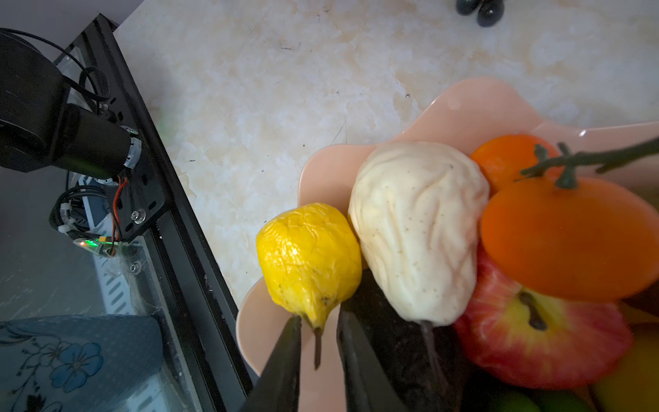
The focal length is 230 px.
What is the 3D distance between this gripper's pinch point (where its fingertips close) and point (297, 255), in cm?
2.8

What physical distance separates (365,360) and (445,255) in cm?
4.5

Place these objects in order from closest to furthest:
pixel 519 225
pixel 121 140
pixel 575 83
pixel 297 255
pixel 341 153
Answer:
pixel 519 225 < pixel 297 255 < pixel 341 153 < pixel 575 83 < pixel 121 140

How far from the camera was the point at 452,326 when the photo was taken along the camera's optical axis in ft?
0.35

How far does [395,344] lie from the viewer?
0.10 metres

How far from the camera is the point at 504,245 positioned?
78mm

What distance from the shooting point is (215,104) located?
0.27m

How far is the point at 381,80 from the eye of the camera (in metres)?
0.22

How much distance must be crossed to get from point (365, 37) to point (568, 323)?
0.25 meters

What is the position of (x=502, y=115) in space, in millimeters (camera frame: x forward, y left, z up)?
(128, -101, 41)

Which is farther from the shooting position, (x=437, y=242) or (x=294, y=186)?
(x=294, y=186)

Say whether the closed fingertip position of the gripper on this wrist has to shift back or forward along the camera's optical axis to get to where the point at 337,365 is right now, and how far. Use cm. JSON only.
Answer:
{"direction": "forward", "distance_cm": 5.0}

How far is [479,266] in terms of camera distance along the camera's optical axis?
102 millimetres

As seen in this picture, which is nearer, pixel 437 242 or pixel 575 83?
pixel 437 242

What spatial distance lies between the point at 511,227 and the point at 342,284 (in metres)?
0.06

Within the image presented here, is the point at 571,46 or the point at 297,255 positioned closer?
the point at 297,255

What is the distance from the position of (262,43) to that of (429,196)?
0.27 m

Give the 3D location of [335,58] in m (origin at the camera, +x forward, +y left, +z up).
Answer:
(0.238, -0.017, 0.131)

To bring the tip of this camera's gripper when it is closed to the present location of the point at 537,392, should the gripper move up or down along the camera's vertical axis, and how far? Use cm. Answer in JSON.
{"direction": "down", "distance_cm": 2.8}

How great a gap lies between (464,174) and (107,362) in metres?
0.25

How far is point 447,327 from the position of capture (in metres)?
0.10

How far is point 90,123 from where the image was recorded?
0.734 feet

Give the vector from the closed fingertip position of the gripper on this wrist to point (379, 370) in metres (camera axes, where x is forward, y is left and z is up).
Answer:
(-0.030, -0.018, 0.005)

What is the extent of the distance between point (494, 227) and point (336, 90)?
0.19 metres

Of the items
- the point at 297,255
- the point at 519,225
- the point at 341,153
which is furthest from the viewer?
the point at 341,153

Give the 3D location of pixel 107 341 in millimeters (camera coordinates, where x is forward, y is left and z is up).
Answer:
(167, 154, -99)

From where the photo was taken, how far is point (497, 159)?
0.12 metres
